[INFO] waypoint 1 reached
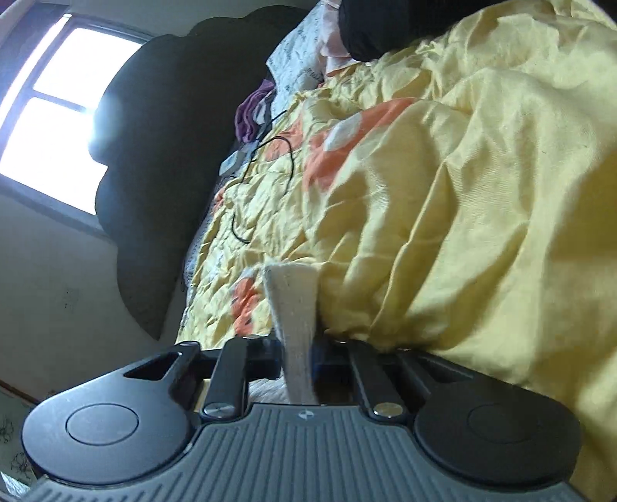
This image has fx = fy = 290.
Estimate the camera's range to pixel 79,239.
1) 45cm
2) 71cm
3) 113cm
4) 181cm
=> 3)
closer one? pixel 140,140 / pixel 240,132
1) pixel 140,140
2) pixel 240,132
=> 2)
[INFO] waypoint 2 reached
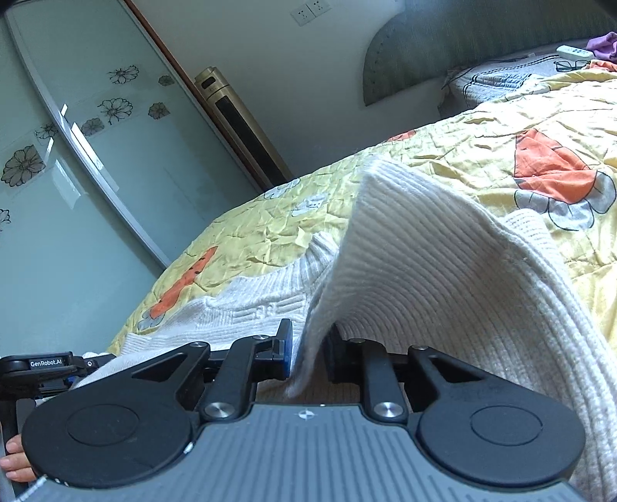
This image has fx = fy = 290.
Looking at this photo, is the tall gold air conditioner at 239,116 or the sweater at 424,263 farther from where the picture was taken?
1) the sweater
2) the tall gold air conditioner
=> 2)
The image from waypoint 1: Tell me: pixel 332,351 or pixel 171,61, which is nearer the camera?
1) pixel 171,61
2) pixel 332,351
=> 2)
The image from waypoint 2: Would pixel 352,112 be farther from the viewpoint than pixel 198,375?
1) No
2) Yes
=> 2)
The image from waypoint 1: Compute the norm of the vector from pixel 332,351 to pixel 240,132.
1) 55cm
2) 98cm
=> 2)
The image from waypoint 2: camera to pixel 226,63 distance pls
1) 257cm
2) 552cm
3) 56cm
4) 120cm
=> 4)
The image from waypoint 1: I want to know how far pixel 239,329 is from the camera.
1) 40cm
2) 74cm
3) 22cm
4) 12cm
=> 3)
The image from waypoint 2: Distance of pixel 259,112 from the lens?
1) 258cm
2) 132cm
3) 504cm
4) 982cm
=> 2)
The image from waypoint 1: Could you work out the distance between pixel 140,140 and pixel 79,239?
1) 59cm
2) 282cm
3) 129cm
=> 1)
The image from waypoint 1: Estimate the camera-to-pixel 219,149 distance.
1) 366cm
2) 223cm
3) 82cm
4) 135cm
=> 4)
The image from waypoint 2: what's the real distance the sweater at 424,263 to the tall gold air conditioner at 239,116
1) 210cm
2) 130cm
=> 2)
